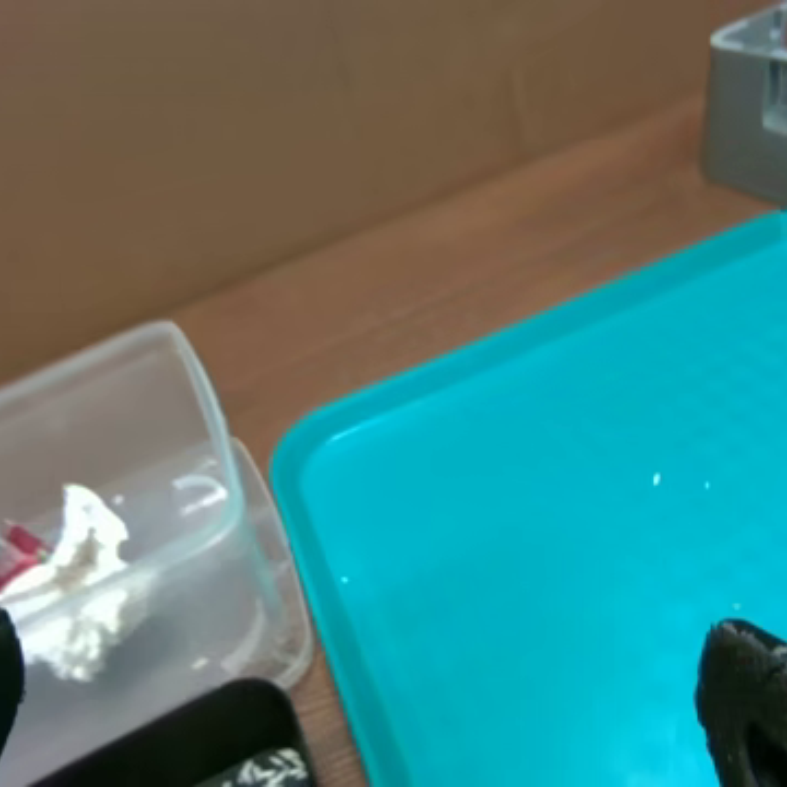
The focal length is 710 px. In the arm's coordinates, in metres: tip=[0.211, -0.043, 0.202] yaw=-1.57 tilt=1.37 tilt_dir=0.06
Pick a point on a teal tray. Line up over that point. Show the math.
Teal tray: at (746, 444)
Going straight down, the gripper lands: below the picture
Gap right in the picture ≈ 0.147 m
Gap up in the picture ≈ 0.210 m
Picture right, in the arm's axes = (cos(yaw), sin(yaw)) = (cos(-1.57), sin(-1.57)) = (0.001, -1.000)
Picture up, in the arm's axes = (-sin(yaw), cos(yaw)) = (1.000, 0.001)
Move = gap right · picture right + gap up · picture up = 0.147 · (0.001, -1.000) + 0.210 · (1.000, 0.001) = (0.210, -0.147) m
Target = tip + move = (0.211, -0.043) + (0.210, -0.147) = (0.421, -0.190) m
Distance to move = √(0.210² + (-0.147)²) = 0.256 m
Lined up already (within 0.02 m)? 0.256 ≥ 0.02, so no
